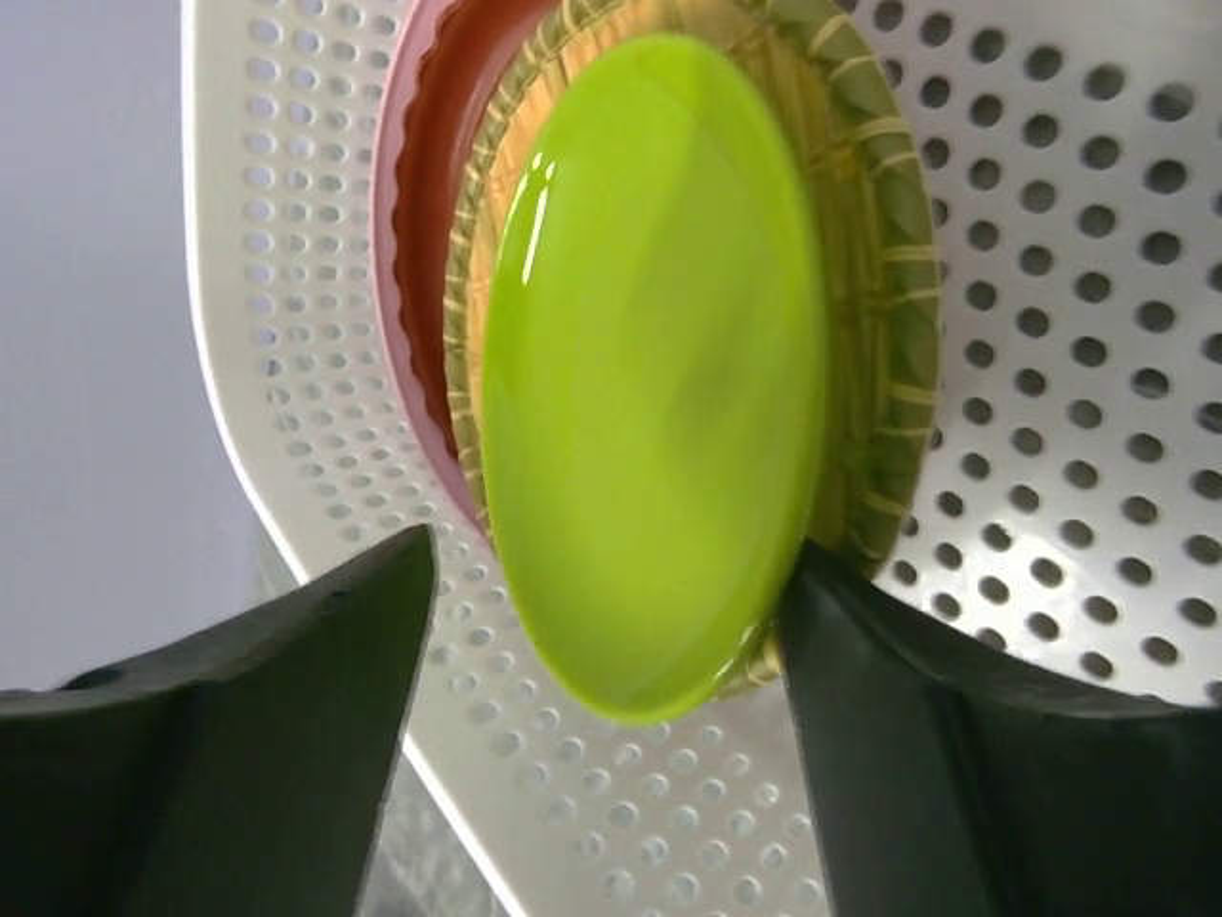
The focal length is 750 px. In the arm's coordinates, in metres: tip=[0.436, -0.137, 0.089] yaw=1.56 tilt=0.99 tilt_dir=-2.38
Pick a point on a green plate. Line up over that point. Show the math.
Green plate: at (655, 348)
Where the gripper would land: (663, 527)
Offset right in the image ≈ -0.005 m
Offset up in the image ≈ 0.038 m
Image right, in the arm's axes = (cos(yaw), sin(yaw)) = (cos(1.56), sin(1.56)) = (0.011, 1.000)
Image up, in the arm's axes = (-sin(yaw), cos(yaw)) = (-1.000, 0.011)
Move = offset right * image right + offset up * image up = -0.005 * (0.011, 1.000) + 0.038 * (-1.000, 0.011) = (-0.038, -0.005) m
New position = tip + move = (0.436, -0.137) + (-0.038, -0.005) = (0.398, -0.142) m
Length of the move = sqrt((-0.038)^2 + (-0.005)^2) = 0.038 m
Lined up before the move (within 0.02 m)? 0.038 >= 0.02, so no
